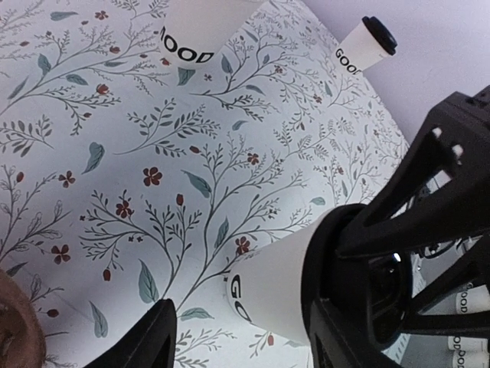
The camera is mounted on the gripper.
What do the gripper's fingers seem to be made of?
Black plastic
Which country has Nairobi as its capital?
Kenya
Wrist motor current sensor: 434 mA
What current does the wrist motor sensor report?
434 mA
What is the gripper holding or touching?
It is at a white cup with a black lid.
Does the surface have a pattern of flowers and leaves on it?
Yes, it does
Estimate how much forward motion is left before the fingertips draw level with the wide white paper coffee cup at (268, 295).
approximately 1.3 inches
